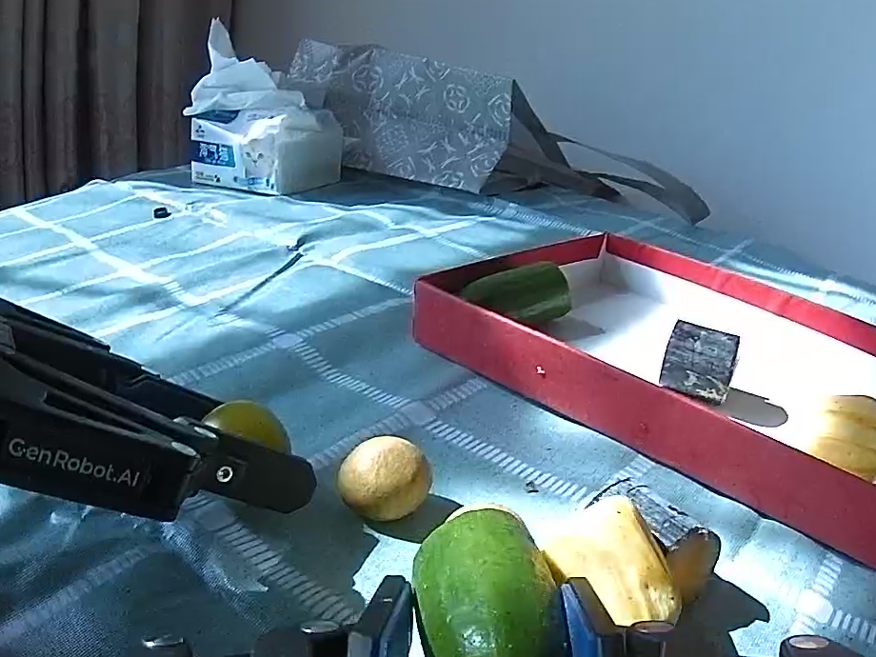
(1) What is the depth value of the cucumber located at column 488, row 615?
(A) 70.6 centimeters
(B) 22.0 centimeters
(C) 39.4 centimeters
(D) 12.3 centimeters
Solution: D
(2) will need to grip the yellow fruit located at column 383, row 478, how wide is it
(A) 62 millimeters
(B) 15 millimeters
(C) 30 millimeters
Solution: C
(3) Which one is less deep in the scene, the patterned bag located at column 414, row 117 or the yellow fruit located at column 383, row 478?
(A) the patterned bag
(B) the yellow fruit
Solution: B
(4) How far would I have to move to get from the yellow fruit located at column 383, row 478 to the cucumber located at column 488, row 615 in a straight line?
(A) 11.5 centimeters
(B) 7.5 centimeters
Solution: A
